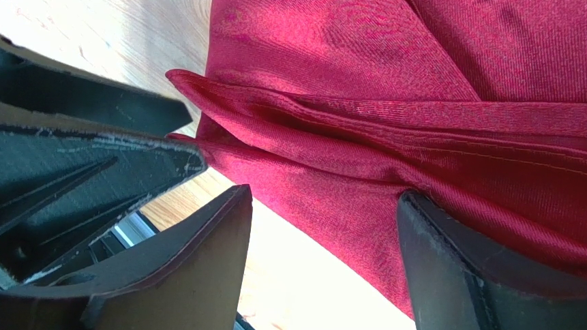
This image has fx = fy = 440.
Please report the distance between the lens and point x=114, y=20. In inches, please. 10.7 in
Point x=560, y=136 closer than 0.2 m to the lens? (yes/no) yes
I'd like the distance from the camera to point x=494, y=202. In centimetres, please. 12.2 cm
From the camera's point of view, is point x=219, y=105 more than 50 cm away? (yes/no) no
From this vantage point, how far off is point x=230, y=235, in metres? 0.122 m
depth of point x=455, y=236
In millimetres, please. 97 mm
